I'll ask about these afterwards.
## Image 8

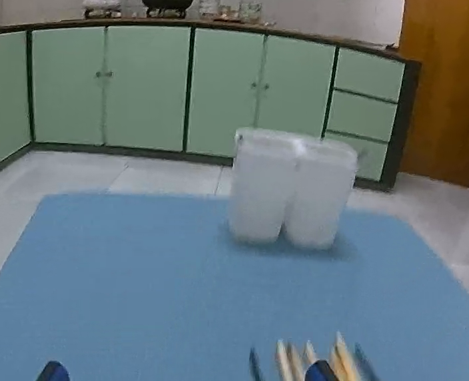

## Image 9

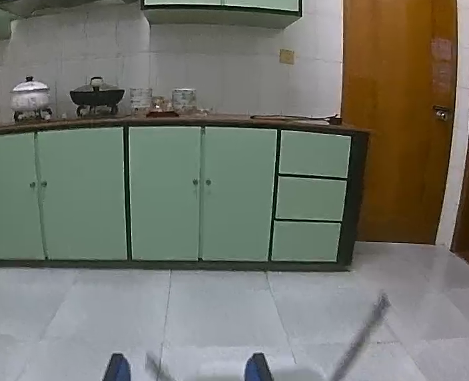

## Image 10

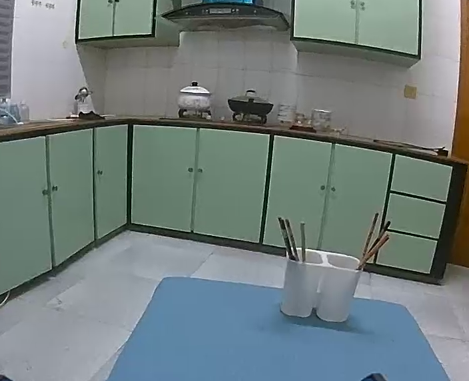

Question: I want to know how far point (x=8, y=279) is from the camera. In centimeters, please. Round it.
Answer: About 167 cm

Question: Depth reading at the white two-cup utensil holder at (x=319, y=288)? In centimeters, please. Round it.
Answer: About 80 cm

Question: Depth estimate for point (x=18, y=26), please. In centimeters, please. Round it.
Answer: About 220 cm

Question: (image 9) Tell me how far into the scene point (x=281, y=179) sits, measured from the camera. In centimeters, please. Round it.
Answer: About 208 cm

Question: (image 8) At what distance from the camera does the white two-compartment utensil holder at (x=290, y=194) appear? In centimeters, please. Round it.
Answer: About 50 cm

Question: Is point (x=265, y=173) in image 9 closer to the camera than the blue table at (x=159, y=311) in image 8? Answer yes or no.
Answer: No

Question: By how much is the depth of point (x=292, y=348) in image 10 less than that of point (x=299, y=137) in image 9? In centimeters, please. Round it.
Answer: 134 cm

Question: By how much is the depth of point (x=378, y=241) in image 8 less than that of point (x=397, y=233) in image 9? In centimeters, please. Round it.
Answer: 226 cm

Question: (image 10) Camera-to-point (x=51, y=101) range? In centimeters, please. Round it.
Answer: About 263 cm

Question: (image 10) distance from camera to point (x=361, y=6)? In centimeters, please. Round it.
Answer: About 228 cm

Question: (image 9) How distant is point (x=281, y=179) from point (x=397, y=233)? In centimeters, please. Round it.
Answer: About 126 cm

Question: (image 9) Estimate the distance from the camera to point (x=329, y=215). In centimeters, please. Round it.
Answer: About 214 cm

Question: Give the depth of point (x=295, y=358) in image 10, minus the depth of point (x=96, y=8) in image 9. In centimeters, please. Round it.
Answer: -163 cm

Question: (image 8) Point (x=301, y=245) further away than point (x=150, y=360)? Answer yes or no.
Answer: Yes

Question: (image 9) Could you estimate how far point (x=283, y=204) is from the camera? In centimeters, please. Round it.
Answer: About 211 cm

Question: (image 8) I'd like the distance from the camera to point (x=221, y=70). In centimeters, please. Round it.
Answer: About 211 cm

